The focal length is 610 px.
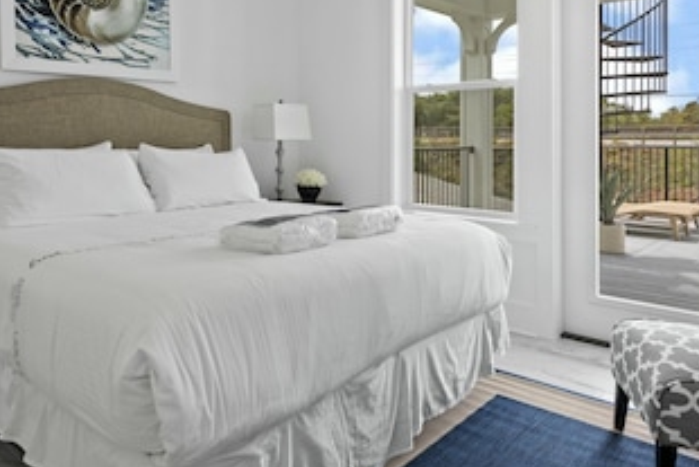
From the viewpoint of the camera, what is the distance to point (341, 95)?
4274 millimetres

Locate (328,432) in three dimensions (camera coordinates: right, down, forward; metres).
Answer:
(-0.07, 0.55, 1.83)

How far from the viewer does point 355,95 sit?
420cm

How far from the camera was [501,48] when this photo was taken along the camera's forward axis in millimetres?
3633

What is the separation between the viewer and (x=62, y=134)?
9.99 feet

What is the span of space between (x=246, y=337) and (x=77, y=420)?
20.9 inches

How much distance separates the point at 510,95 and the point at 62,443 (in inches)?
117

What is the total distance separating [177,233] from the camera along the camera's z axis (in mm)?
2280

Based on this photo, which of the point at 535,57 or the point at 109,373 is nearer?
the point at 109,373

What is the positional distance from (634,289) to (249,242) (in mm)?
2331

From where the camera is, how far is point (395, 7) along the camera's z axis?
13.0 feet

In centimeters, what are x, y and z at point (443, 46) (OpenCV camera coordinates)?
(59, -123, 393)

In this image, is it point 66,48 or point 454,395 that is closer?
point 454,395

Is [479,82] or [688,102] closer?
[688,102]

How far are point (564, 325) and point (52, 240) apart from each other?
2724mm

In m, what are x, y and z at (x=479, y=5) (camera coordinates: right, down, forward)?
(0.79, -1.42, 3.72)

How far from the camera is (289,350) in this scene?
1626 mm

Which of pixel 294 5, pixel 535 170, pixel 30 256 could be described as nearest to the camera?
pixel 30 256

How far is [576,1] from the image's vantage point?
10.9 feet

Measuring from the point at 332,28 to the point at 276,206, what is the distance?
173 cm

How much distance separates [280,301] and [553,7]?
8.34 feet

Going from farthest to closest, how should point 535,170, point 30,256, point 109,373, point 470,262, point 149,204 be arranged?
point 535,170, point 149,204, point 470,262, point 30,256, point 109,373

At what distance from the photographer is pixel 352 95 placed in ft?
13.8
